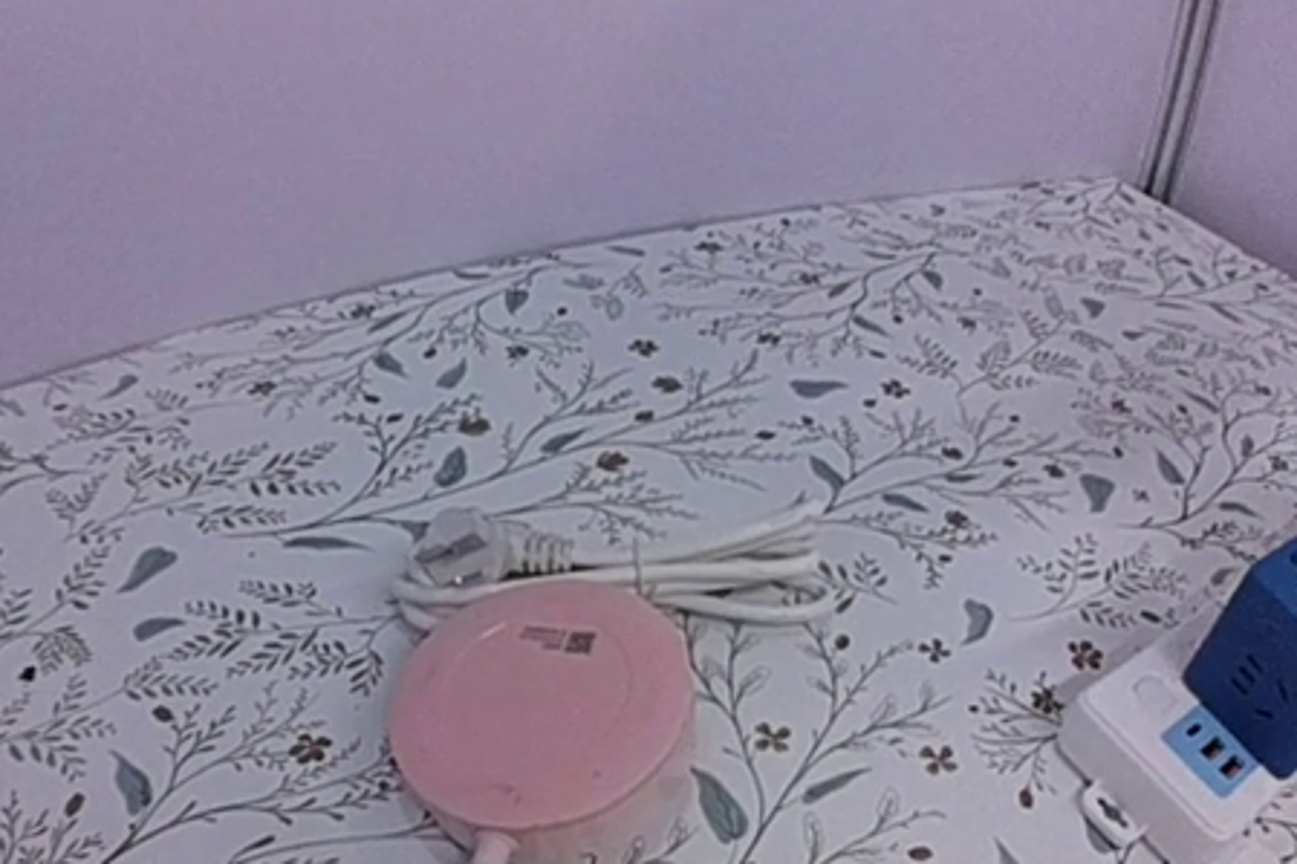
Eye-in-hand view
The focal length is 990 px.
(1) Viewing this image upside down (turned, not mirrored), which side of the pink round reel is the white power strip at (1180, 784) on, right or left?
Solution: Left
(2) Seen from the reverse side of a transparent slide of this photo, which side of the white power strip is the pink round reel on: left or right?
Solution: Right
